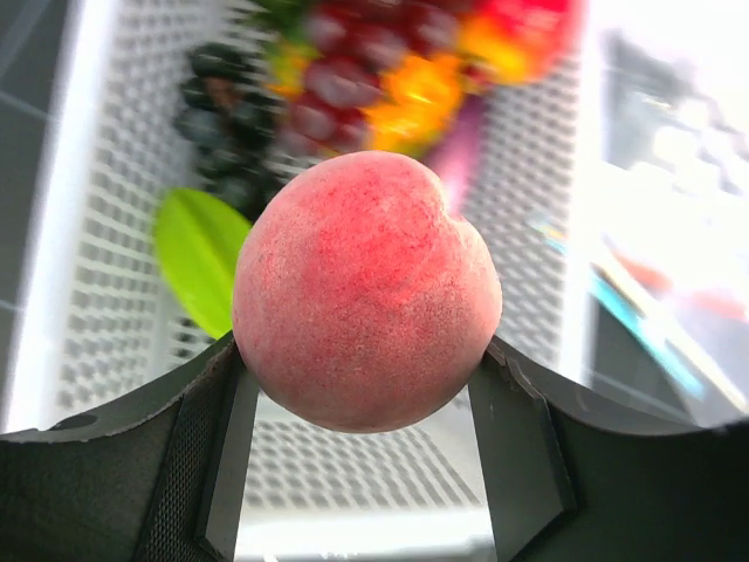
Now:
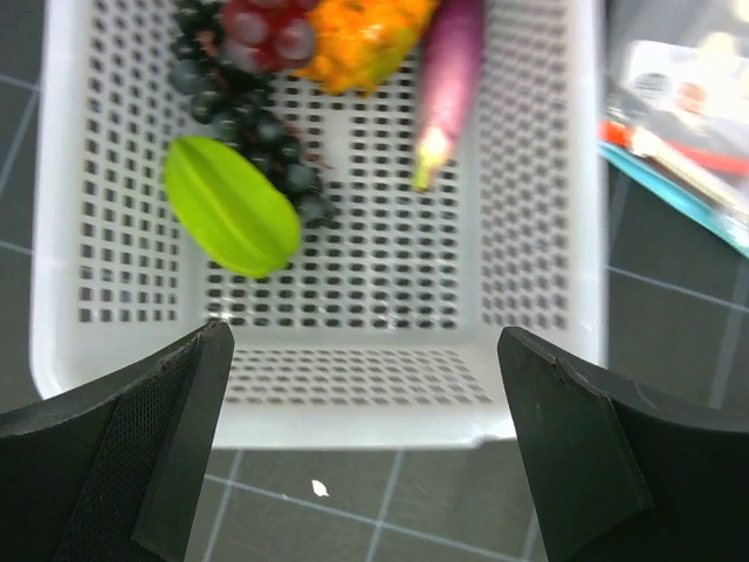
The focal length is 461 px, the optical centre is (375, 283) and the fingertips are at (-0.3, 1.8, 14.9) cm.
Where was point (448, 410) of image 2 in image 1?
[443, 510]
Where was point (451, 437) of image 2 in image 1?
[447, 538]
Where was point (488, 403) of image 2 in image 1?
[476, 503]
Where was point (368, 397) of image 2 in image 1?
[365, 493]
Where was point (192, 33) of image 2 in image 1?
[205, 77]
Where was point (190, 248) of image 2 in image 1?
[165, 303]
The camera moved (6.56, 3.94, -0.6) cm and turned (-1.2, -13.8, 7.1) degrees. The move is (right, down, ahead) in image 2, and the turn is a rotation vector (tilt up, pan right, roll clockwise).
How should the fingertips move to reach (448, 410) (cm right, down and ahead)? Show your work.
In image 1: (443, 510)
Lens distortion: small
Without the rotation = (443, 510) rotated by (1.2, 13.8, -7.1) degrees = (591, 497)
Disparity in x = 591 - 448 = 143 px
Pixels from centre = 591 - 375 = 216 px
Depth = (focal length · move right - pixels from centre · move ahead) / disparity = (461 · 6.56 - 216 · (-0.6)) / 143 = (3024.16 - (-129.6)) / 143 = 3153.76 / 143 = 22.1 cm
Right of the camera = (x - centre x) · depth / focal length = (448 - 375) · 22.1 / 461 = 3.5 cm
Down from the camera = (y - centre y) · depth / focal length = (410 - 283) · 22.1 / 461 = 6.1 cm
From the fingertips = (right, down, depth) - fingertips = (3.5, 6.1, 22.1) - (-0.3, 1.8, 14.9) = (3.8, 4.3, 7.2) cm
Between the fingers? no
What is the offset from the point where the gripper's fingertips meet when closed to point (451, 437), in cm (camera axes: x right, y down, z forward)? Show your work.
In image 1: (447, 538)
Lens distortion: small
Without the rotation = (447, 538) rotated by (1.2, 13.8, -7.1) degrees = (599, 526)
Disparity in x = 599 - 451 = 148 px
Pixels from centre = 599 - 375 = 224 px
Depth = (focal length · move right - pixels from centre · move ahead) / disparity = (461 · 6.56 - 224 · (-0.6)) / 148 = (3024.16 - (-134.4)) / 148 = 3158.56 / 148 = 21.3 cm
Right of the camera = (x - centre x) · depth / focal length = (451 - 375) · 21.3 / 461 = 3.5 cm
Down from the camera = (y - centre y) · depth / focal length = (437 - 283) · 21.3 / 461 = 7.1 cm
From the fingertips = (right, down, depth) - fingertips = (3.5, 7.1, 21.3) - (-0.3, 1.8, 14.9) = (3.8, 5.3, 6.4) cm
Between the fingers? no
